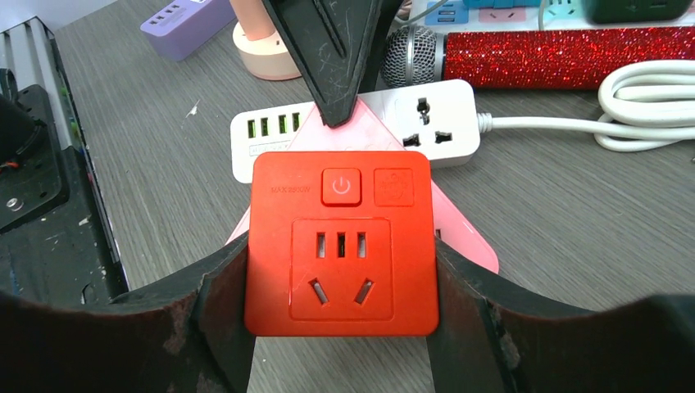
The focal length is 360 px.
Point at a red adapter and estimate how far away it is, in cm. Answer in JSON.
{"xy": [341, 274], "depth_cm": 10.9}
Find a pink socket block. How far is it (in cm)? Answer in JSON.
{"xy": [363, 134], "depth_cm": 18.8}
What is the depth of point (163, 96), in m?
0.35
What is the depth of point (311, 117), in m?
0.20
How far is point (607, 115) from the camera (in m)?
0.23
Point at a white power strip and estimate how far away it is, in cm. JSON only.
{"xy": [425, 112], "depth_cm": 22.2}
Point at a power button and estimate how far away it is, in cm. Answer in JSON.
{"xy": [341, 182], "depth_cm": 11.4}
